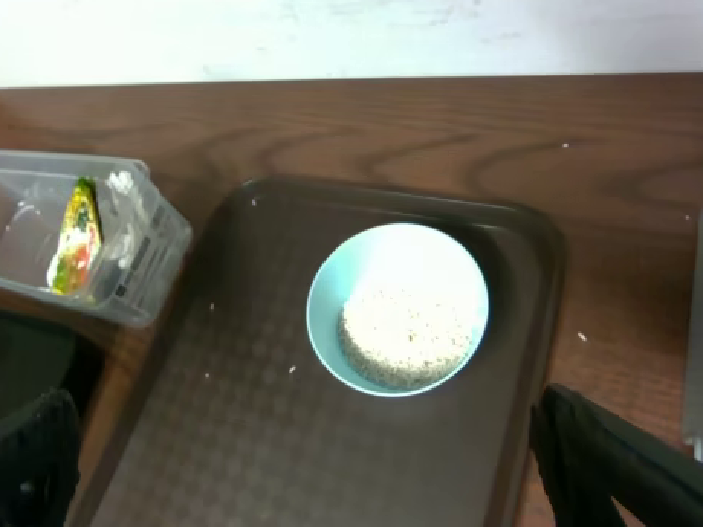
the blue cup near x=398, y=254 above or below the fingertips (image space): above
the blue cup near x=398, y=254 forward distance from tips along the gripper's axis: 25 cm
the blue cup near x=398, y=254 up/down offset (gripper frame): down: 8 cm
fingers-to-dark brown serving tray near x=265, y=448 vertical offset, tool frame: down: 21 cm
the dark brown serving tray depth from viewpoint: 36 cm
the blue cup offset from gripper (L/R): right: 7 cm
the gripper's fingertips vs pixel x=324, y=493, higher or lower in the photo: higher
